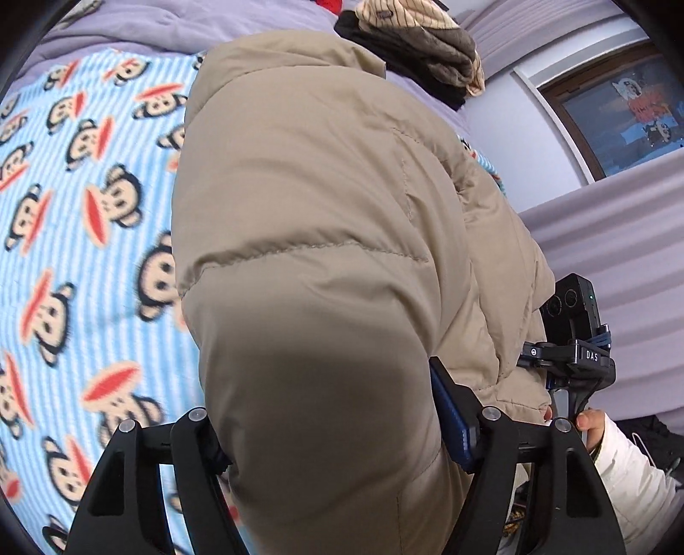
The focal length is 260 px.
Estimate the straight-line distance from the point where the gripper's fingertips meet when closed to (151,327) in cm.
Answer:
15.3

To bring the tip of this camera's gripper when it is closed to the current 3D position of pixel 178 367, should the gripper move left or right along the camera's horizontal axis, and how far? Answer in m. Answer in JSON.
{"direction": "left", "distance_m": 0.127}

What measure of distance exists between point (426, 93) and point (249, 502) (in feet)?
2.679

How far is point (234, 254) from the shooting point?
7.2cm

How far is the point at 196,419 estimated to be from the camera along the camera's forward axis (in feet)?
0.234

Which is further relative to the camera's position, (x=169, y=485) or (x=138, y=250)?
(x=138, y=250)

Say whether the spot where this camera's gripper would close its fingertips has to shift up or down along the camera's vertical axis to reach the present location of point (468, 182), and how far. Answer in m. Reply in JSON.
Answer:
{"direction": "up", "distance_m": 0.107}

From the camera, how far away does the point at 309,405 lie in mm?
66

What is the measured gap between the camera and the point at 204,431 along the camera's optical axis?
70 mm

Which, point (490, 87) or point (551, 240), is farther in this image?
point (490, 87)

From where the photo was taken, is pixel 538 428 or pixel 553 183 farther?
pixel 553 183

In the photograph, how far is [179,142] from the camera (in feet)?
0.711

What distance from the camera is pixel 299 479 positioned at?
0.063m

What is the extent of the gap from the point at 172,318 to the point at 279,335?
160 mm

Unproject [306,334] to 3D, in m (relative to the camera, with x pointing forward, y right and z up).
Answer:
(0.067, -0.010, -0.011)

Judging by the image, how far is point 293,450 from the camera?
6.4cm

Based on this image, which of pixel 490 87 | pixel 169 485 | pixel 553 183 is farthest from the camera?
pixel 490 87

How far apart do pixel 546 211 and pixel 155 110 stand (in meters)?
1.121

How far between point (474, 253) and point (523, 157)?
43.63 inches

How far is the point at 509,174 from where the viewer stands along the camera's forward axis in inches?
34.52

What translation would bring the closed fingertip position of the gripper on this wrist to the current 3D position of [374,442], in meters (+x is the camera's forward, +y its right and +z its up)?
(-0.061, 0.009, -0.010)

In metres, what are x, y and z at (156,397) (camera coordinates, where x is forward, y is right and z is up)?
(0.151, -0.142, -0.080)

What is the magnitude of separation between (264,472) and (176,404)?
0.146 metres

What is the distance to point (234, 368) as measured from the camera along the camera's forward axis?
65mm

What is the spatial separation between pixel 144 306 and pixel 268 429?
6.79 inches

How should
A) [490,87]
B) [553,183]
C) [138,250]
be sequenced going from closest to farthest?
[138,250] → [553,183] → [490,87]

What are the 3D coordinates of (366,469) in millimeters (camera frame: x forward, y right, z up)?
(67, 7, -54)
